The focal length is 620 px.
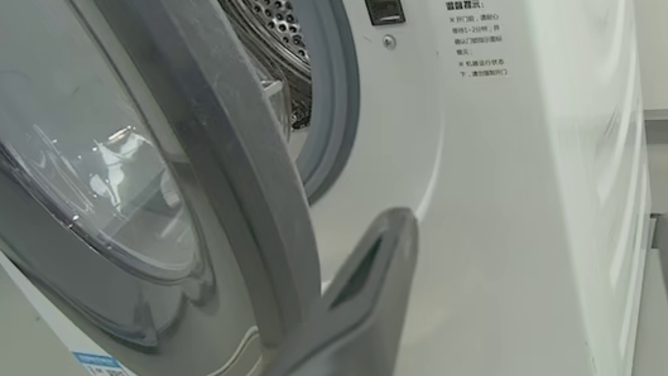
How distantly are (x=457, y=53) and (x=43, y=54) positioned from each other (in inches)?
14.20

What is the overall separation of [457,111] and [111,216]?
323 mm

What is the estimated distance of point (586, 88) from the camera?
0.42 m

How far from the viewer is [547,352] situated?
45.8 centimetres

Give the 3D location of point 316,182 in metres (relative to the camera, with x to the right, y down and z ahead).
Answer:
(-0.012, -0.005, 0.478)

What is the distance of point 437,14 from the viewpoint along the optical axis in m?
0.35

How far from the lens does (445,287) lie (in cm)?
46.2

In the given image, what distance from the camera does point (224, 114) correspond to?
9.94 inches

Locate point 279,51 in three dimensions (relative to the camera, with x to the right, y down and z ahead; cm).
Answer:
(-3.7, -10.0, 49.2)

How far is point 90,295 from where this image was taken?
1.916ft

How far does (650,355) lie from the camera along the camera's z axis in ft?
2.08

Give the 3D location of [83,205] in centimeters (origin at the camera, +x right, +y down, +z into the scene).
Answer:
(-19.4, 1.4, 57.7)

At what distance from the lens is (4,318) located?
3.956ft

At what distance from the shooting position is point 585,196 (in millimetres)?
402

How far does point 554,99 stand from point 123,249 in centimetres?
36.9
